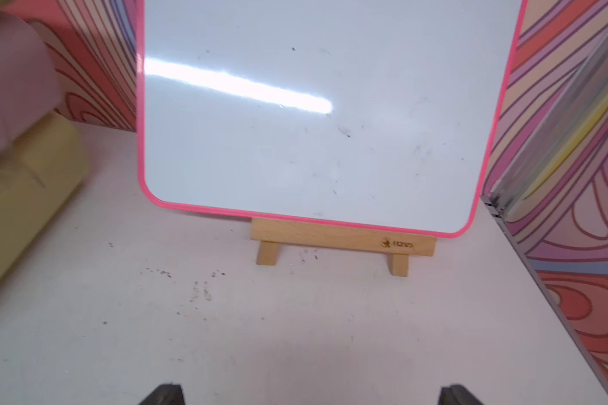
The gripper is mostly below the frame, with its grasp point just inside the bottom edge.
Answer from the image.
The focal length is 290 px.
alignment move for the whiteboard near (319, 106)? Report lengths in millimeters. 2 mm left, 70 mm up.
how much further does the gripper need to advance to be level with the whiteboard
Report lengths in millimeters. 232 mm.
